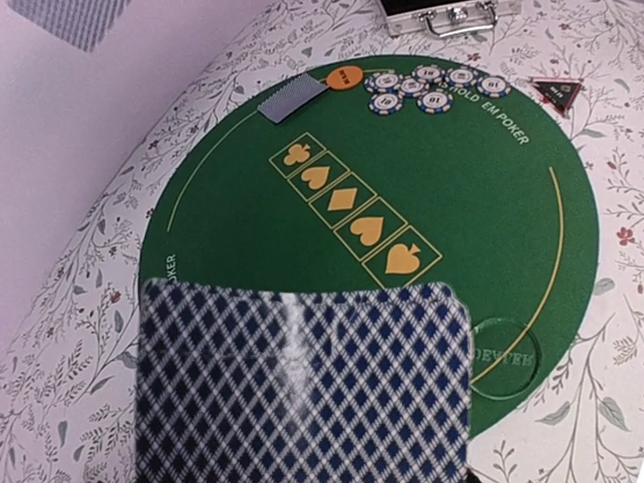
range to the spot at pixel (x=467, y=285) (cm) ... 29.7
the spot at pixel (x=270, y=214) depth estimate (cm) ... 39.8
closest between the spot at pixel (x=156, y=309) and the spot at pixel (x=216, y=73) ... spot at pixel (x=156, y=309)
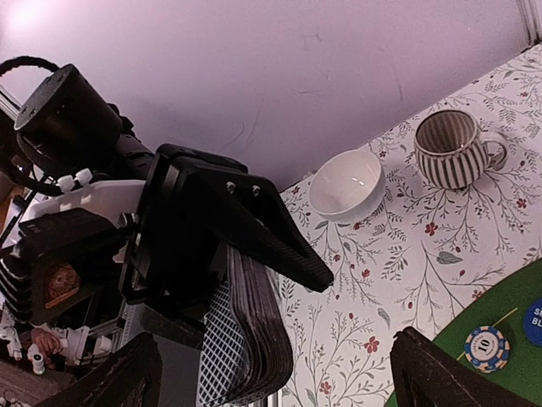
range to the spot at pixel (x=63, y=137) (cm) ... 13.9
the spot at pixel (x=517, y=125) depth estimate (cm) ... 30.9
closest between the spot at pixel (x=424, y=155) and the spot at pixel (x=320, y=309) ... spot at pixel (x=424, y=155)
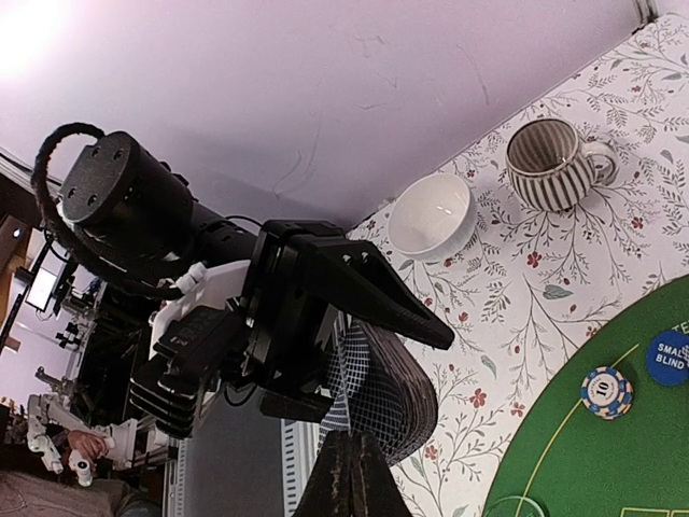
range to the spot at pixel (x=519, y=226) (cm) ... 40.5
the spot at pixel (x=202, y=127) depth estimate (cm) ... 53.1
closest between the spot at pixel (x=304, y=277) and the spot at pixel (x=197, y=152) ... spot at pixel (x=304, y=277)
